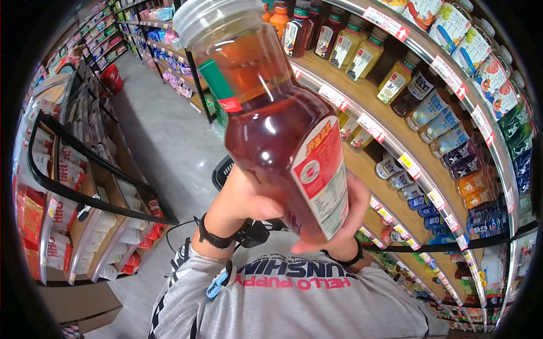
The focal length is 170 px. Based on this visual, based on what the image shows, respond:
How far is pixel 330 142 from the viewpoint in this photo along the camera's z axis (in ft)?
0.29

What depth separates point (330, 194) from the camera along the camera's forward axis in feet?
0.36

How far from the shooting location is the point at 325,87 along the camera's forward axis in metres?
0.44

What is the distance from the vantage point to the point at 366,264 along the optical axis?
29.9 centimetres

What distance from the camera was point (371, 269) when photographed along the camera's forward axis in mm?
275

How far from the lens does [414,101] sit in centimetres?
35.1

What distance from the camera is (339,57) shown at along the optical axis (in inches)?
16.34

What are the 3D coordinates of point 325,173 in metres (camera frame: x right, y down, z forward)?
(0.026, -0.003, 0.095)

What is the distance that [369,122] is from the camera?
1.389ft

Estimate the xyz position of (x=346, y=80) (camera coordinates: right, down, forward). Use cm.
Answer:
(20.9, -30.3, 45.1)

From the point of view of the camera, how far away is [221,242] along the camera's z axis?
0.760 feet
